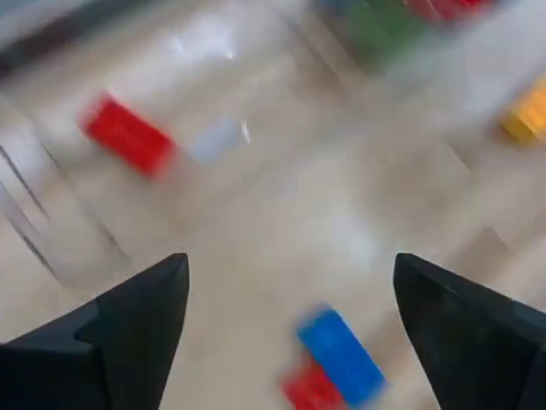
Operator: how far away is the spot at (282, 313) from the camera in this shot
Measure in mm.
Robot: 276
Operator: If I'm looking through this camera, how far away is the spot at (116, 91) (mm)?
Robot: 285
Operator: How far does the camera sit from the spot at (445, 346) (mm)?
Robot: 83
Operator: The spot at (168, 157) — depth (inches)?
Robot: 11.2
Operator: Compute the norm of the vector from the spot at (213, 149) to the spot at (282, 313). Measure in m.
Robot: 0.137
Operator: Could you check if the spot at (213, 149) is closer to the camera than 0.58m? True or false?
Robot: True
